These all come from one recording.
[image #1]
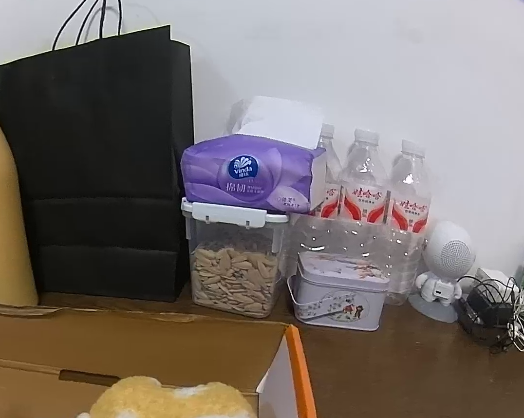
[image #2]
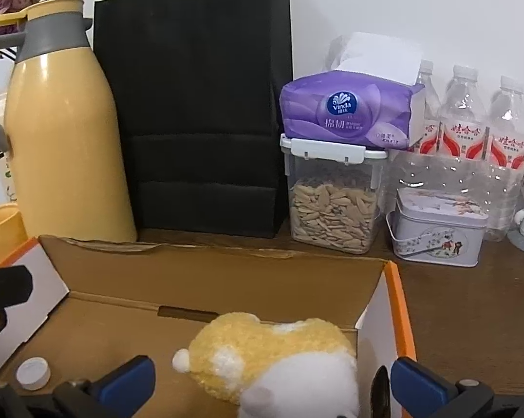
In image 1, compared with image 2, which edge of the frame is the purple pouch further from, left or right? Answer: right
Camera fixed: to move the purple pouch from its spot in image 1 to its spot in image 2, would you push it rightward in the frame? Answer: yes
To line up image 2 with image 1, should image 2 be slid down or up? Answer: down
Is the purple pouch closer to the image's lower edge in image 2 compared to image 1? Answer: no
